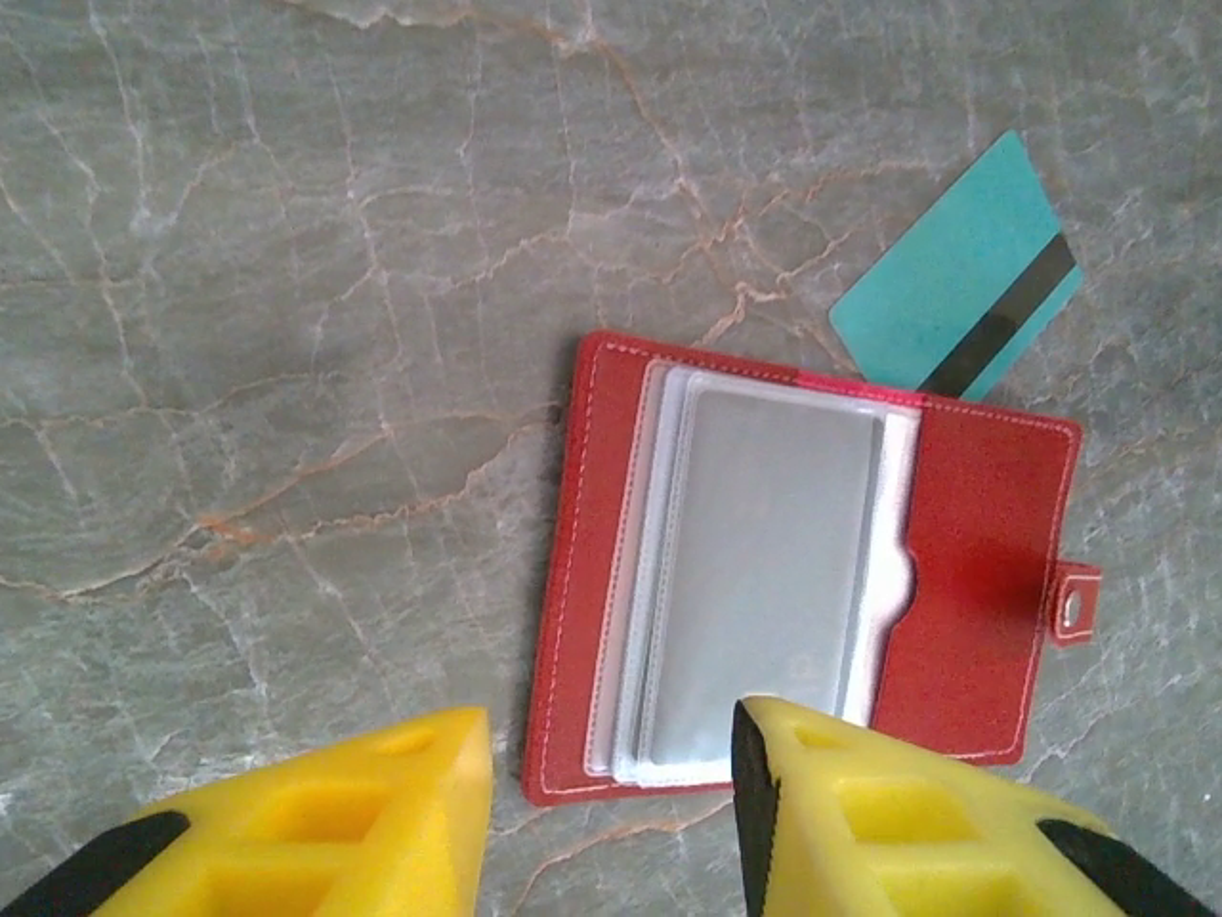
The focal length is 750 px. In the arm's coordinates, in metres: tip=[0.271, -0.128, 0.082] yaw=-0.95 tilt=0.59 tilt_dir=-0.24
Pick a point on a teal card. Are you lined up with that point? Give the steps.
Teal card: pixel (946, 277)
Going straight down, the gripper lands at: (460, 601)
Gap right in the picture ≈ 0.136 m
Gap up in the picture ≈ 0.074 m
Picture right, in the arm's axes = (cos(yaw), sin(yaw)) = (cos(-0.95), sin(-0.95)) = (0.582, -0.813)
Picture up, in the arm's axes = (-sin(yaw), cos(yaw)) = (0.813, 0.582)
Move = gap right * picture right + gap up * picture up = 0.136 * (0.582, -0.813) + 0.074 * (0.813, 0.582) = (0.139, -0.068) m
New position = tip + move = (0.271, -0.128) + (0.139, -0.068) = (0.410, -0.196) m
Length of the move = sqrt(0.139^2 + (-0.068)^2) = 0.155 m
Lined up (within 0.02 m)? 0.155 >= 0.02, so no
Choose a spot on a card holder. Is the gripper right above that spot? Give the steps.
Card holder: pixel (974, 574)
Going straight down, the gripper lands at: (460, 601)
Gap right in the picture ≈ 0.143 m
Gap up in the picture ≈ -0.009 m (as if seen from straight overhead; perspective puts the point's pixel above the landing spot)
Picture right, in the arm's axes = (cos(yaw), sin(yaw)) = (cos(-0.95), sin(-0.95)) = (0.582, -0.813)
Picture up, in the arm's axes = (-sin(yaw), cos(yaw)) = (0.813, 0.582)
Move = gap right * picture right + gap up * picture up = 0.143 * (0.582, -0.813) + (-0.009) * (0.813, 0.582) = (0.076, -0.121) m
New position = tip + move = (0.271, -0.128) + (0.076, -0.121) = (0.347, -0.249) m
Length of the move = sqrt(0.076^2 + (-0.121)^2) = 0.143 m
Lined up (within 0.02 m)? 0.143 >= 0.02, so no
